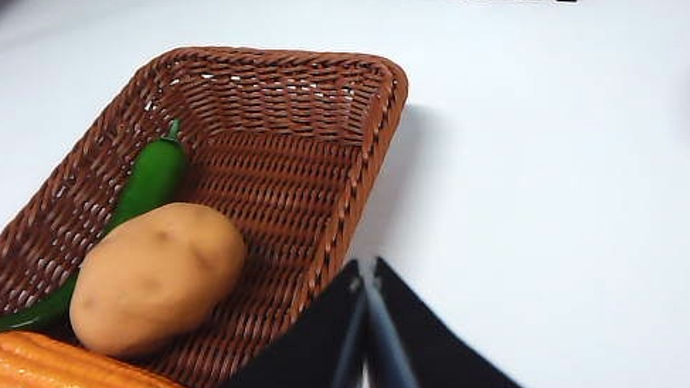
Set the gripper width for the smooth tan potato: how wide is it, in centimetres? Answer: 6.3 centimeters.
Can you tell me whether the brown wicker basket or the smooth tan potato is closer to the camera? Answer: The smooth tan potato.
